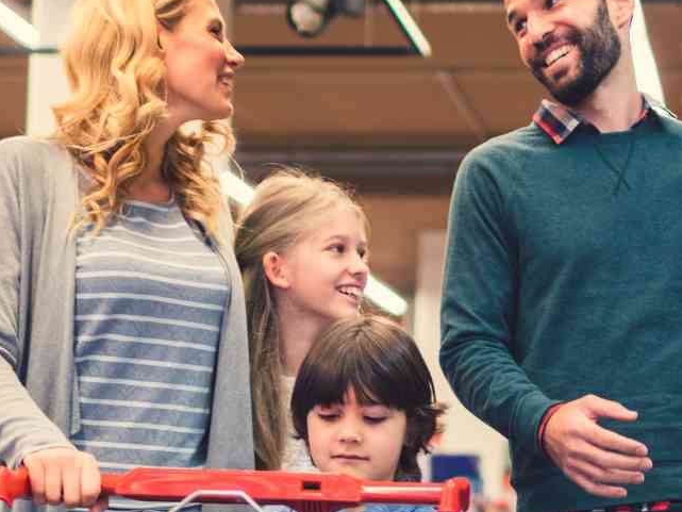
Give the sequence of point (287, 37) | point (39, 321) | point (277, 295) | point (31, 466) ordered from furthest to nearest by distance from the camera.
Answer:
1. point (287, 37)
2. point (277, 295)
3. point (39, 321)
4. point (31, 466)

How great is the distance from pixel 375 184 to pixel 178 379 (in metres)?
12.3

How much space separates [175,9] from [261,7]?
8.15 meters

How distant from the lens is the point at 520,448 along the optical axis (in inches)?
91.7

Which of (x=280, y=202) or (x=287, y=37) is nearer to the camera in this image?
(x=280, y=202)

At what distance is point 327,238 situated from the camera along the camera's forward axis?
2906 mm

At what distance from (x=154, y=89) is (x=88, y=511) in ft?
2.33

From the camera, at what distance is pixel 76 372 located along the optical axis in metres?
2.44

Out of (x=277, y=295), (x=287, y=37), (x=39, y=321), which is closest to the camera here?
(x=39, y=321)

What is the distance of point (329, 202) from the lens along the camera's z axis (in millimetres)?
2994

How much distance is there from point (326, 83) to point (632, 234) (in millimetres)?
10238

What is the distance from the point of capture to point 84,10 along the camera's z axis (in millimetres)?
2611

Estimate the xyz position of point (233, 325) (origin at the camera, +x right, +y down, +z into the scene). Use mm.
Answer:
(-161, 106, 2546)

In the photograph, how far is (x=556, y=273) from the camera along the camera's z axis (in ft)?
7.93

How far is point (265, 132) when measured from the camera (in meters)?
14.3

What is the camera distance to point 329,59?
475 inches

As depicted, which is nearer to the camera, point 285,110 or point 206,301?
point 206,301

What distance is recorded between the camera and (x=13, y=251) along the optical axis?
2422 millimetres

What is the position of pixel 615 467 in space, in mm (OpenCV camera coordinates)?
(351, 272, 2093)

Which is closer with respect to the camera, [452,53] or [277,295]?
[277,295]

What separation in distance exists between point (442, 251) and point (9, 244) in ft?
51.2

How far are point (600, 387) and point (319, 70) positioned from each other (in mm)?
9996

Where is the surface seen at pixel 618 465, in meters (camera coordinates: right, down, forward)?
(0.35, 0.27, 2.09)
